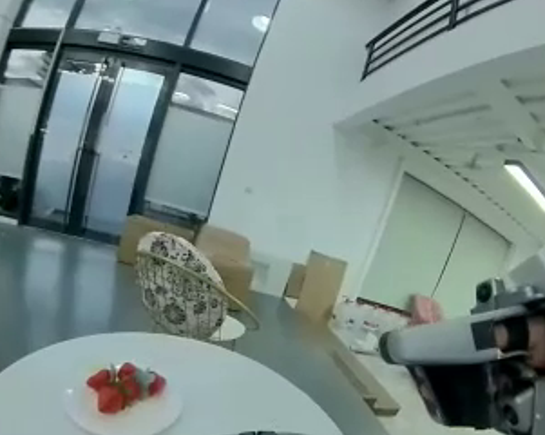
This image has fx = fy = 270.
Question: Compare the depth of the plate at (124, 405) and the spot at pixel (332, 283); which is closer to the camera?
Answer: plate at (124, 405)

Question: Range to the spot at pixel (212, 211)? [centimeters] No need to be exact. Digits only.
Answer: 345

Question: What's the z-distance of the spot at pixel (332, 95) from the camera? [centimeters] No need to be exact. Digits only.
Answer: 368

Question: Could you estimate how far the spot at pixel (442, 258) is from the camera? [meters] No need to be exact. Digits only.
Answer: 4.45

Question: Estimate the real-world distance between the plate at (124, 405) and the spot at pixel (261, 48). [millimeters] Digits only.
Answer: 4010

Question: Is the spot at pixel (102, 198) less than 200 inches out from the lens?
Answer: Yep

